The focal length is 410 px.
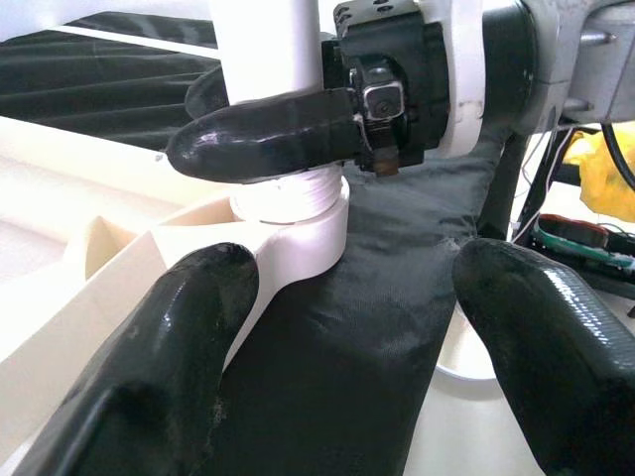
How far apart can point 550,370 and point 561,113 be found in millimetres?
104

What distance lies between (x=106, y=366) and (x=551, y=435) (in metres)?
0.069

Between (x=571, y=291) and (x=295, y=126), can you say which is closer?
(x=571, y=291)

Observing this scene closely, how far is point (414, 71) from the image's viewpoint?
12.4cm

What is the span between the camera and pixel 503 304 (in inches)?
3.12

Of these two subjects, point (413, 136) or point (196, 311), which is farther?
point (413, 136)

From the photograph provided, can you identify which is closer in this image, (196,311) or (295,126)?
(196,311)

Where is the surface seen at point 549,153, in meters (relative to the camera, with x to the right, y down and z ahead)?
(0.370, -0.135, 0.653)

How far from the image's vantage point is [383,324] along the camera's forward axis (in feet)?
0.604

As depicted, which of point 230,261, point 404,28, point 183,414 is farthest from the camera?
point 404,28

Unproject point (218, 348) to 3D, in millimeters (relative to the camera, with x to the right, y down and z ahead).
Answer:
(-19, 20, 74)

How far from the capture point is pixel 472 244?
0.323 ft

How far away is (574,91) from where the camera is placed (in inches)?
5.23

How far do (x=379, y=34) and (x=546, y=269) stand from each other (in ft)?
0.287

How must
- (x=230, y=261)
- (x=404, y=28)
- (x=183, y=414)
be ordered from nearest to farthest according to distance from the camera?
(x=183, y=414), (x=230, y=261), (x=404, y=28)

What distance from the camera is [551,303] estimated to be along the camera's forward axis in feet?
0.218

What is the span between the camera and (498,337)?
79mm

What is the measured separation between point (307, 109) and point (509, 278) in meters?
0.080

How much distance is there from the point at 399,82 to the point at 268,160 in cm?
4.7

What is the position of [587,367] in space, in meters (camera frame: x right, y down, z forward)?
(0.039, 0.019, 0.059)

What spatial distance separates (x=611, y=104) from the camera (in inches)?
5.25

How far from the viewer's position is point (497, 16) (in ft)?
0.401

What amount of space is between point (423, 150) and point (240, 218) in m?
0.086
